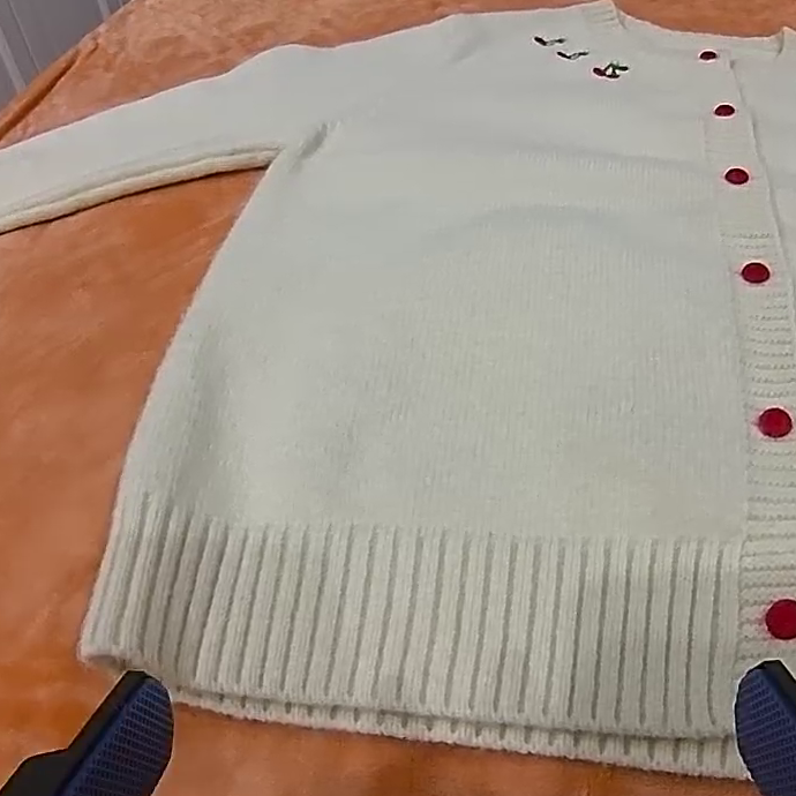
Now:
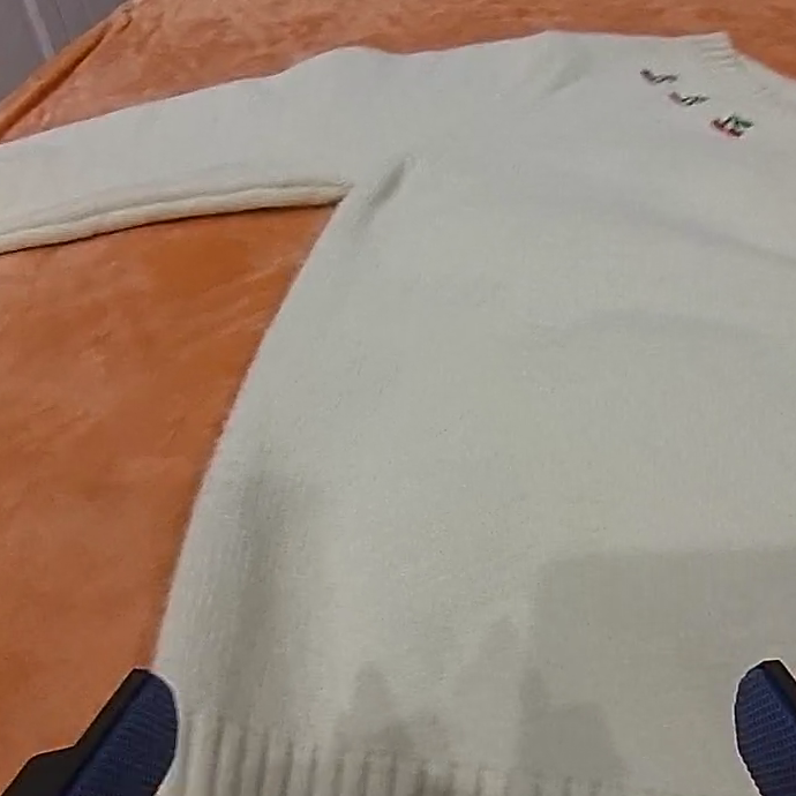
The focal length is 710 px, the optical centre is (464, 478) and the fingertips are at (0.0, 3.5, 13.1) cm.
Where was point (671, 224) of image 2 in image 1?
[545, 145]
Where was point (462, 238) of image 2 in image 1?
[370, 174]
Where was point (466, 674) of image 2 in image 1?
[369, 466]
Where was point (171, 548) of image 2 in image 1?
[144, 412]
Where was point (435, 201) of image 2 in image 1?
[351, 151]
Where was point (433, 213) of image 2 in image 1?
[349, 160]
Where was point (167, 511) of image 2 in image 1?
[142, 388]
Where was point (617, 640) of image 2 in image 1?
[489, 434]
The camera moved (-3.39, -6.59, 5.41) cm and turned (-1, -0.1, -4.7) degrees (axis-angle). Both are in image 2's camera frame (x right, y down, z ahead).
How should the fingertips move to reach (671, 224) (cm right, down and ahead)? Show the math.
Match in image 1: (545, 145)
Lens distortion: too large to triangulate
Depth by eye ≈ 29.0 cm
Right of the camera ≈ 9.1 cm
Down from the camera ≈ -11.2 cm
From the fingertips = (right, down, depth) - fingertips = (9.1, -11.2, 29.0) - (0.0, 3.5, 13.1) = (9.1, -14.7, 15.9) cm
Is that point where the fingertips would close? no
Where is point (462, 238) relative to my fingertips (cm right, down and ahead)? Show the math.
Match in image 1: (370, 174)
Lens distortion: too large to triangulate
Depth by eye ≈ 28.8 cm
Right of the camera ≈ -0.1 cm
Down from the camera ≈ -10.1 cm
From the fingertips = (right, down, depth) - fingertips = (-0.1, -10.1, 28.8) - (0.0, 3.5, 13.1) = (-0.1, -13.6, 15.7) cm
Is that point where the fingertips would close? no
